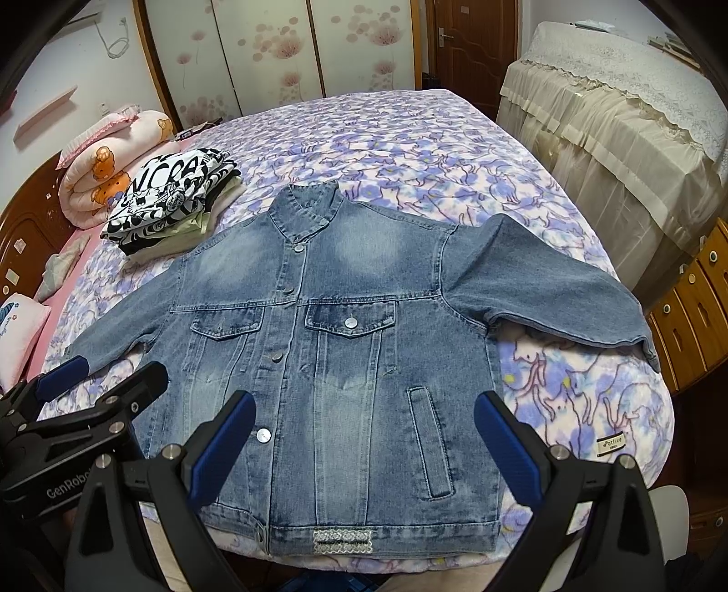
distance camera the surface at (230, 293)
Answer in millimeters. roughly 432 millimeters
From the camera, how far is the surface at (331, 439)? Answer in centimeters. roughly 28.5 centimeters
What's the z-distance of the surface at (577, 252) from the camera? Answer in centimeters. roughly 39.9 centimeters
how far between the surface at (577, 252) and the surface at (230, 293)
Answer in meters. roughly 0.627 meters
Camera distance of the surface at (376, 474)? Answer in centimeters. roughly 26.2 centimeters
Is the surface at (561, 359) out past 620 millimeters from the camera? no
